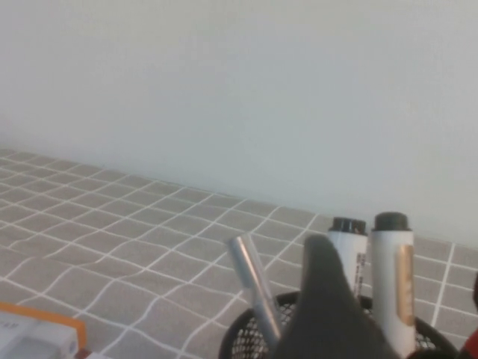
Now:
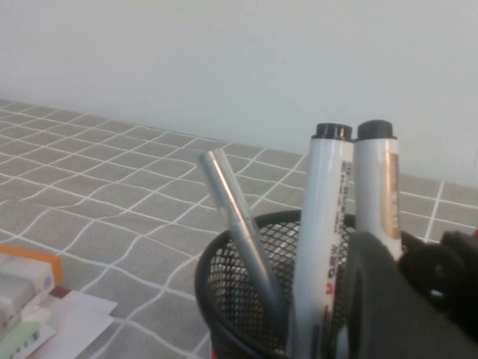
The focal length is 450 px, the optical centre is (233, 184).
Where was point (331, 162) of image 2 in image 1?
[347, 254]
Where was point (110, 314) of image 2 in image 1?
out of view
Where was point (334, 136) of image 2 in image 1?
[350, 230]
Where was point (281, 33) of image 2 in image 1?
[295, 99]
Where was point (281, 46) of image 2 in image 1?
[294, 111]
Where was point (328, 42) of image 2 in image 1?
[339, 109]
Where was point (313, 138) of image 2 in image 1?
[330, 230]
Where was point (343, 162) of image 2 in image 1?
[359, 254]
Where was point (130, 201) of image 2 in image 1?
[148, 259]
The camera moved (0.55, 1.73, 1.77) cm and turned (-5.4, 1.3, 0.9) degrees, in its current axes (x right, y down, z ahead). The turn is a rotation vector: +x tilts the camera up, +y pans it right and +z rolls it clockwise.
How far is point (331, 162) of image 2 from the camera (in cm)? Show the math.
Same point in image 1: (347, 254)
Lens distortion: small
With the camera's turn undone = (347, 254) rotated by (5.4, -1.3, -0.9) degrees = (336, 209)
Disparity in y = 209 - 162 = 47 px
Pixels from centre = 209 - 184 = 25 px
Depth = (focal length · move down - pixels from centre · move ahead) / disparity = (450 · 1.73 - 25 · 1.77) / 47 = (778.5 - 44.25) / 47 = 734.25 / 47 = 15.6 cm
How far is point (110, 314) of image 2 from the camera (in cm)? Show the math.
Same point in image 1: out of view, so can't triangulate
Depth ≈ 28.5 cm
